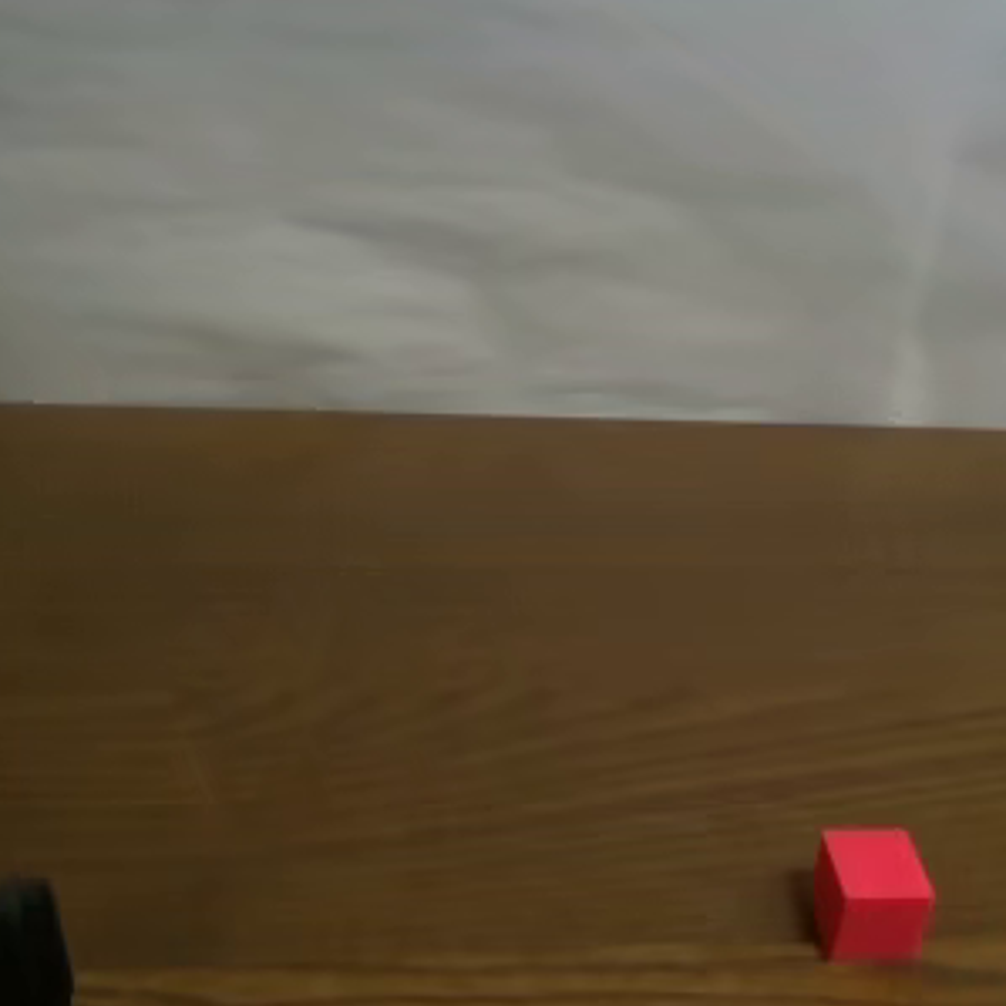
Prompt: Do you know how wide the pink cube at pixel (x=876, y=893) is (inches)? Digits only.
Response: 1.3

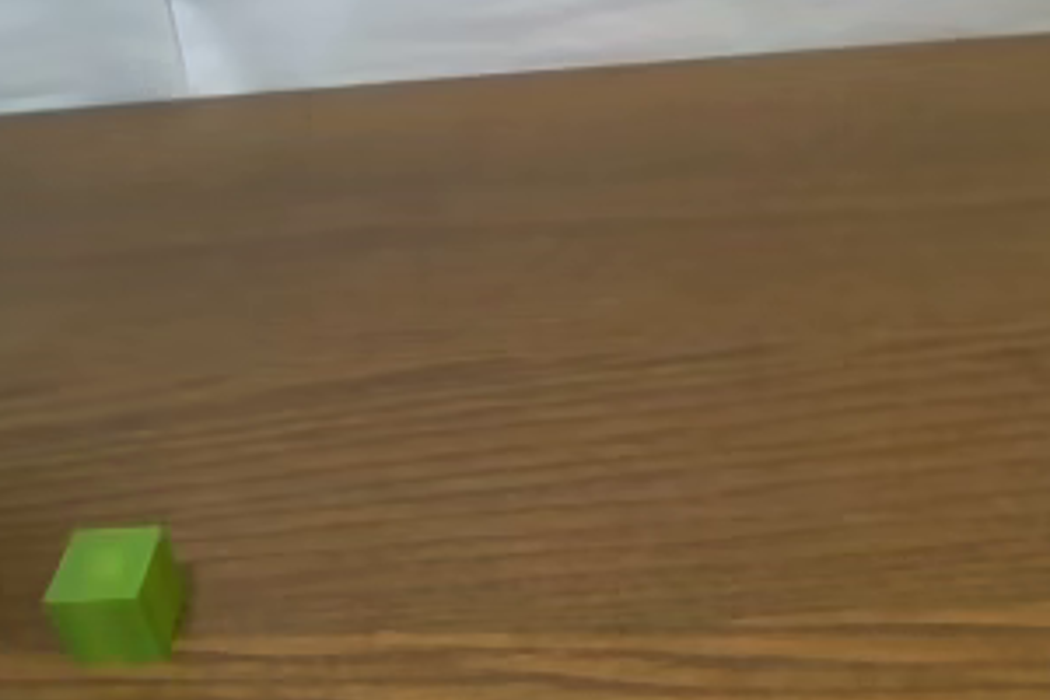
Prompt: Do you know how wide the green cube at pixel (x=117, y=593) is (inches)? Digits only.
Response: 1.4

